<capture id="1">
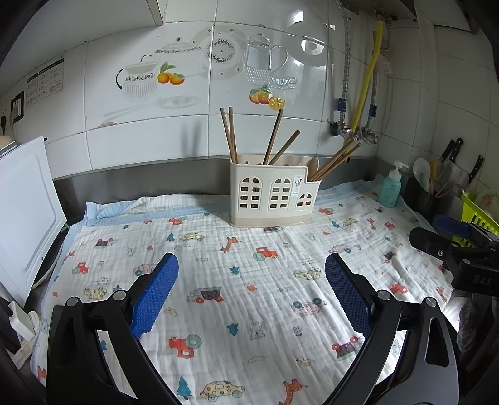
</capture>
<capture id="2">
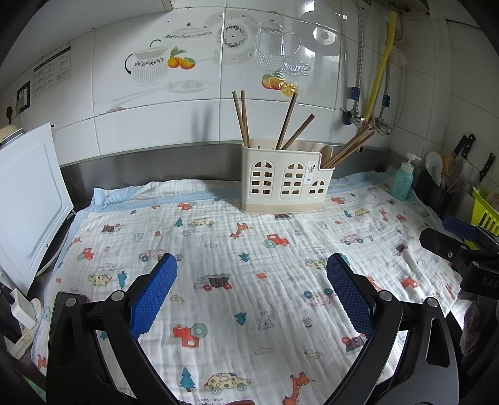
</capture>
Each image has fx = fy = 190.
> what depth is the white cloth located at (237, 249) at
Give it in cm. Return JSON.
{"estimate_cm": 31.6}
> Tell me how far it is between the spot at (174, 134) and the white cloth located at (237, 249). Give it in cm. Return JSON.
{"estimate_cm": 30.9}
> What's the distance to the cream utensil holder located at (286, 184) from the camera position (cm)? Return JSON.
{"estimate_cm": 37.2}
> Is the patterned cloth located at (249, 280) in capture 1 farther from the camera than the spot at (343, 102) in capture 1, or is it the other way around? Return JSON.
{"estimate": "spot at (343, 102) in capture 1"}
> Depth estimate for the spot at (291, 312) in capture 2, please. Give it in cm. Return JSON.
{"estimate_cm": 22.3}
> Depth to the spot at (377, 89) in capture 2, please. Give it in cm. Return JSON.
{"estimate_cm": 41.9}
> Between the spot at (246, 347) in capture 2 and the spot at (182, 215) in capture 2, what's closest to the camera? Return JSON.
{"estimate": "spot at (246, 347) in capture 2"}
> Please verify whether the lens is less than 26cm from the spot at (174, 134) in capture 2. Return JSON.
{"estimate": false}
